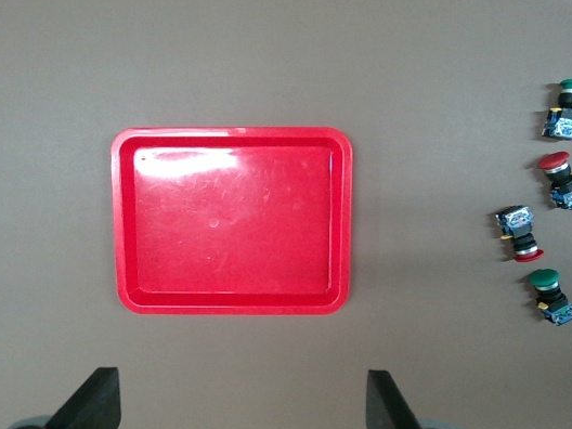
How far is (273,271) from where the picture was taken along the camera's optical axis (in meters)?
0.62

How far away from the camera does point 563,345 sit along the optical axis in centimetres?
65.5

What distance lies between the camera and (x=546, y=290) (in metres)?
0.62

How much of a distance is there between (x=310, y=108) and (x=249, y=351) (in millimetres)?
374

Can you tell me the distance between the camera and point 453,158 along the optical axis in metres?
0.62

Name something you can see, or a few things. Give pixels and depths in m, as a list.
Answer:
- red tray (234, 137): 0.584 m

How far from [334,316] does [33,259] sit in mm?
463

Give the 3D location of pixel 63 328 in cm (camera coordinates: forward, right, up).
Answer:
(62.2, -34.3, -17.6)

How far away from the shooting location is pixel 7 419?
63.2cm

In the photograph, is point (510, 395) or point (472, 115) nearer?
point (472, 115)

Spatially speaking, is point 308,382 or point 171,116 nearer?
point 171,116

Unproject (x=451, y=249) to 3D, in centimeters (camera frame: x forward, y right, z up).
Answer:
(63.5, 24.7, -5.3)

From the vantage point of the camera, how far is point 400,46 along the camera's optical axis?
605 mm

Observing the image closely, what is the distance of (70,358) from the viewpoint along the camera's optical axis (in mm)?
627

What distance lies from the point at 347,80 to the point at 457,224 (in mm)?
266

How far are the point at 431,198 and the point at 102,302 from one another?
1.698 ft

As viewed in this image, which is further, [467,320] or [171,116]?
[467,320]

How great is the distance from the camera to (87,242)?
0.61 m
